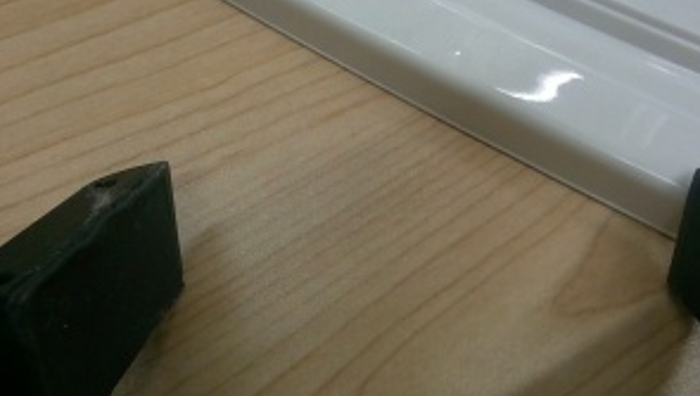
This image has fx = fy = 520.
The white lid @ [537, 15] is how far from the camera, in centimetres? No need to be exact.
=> Approximately 11cm.
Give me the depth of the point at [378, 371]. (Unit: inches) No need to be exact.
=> Approximately 4in.
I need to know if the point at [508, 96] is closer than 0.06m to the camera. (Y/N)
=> N.
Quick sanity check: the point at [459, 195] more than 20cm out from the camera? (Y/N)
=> N.
